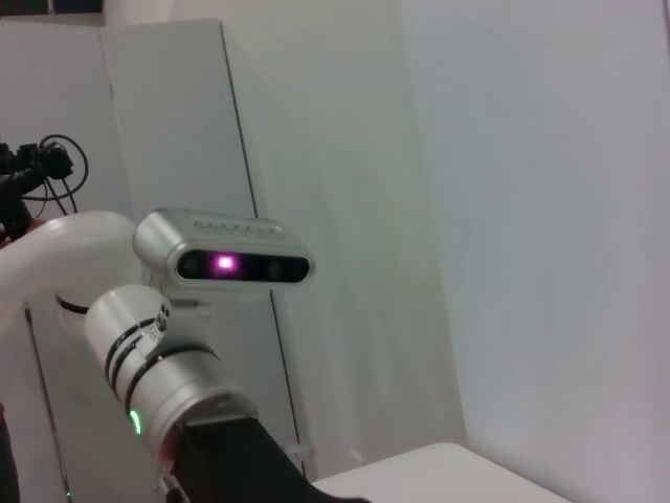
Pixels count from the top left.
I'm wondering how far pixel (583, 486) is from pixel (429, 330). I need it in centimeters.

53.3

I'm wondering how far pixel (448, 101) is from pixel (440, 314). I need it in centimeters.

48.5

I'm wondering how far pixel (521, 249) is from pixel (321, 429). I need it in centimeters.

131.1

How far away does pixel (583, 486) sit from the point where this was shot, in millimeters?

706

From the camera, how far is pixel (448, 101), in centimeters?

79.9

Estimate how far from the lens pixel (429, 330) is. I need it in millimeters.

1218

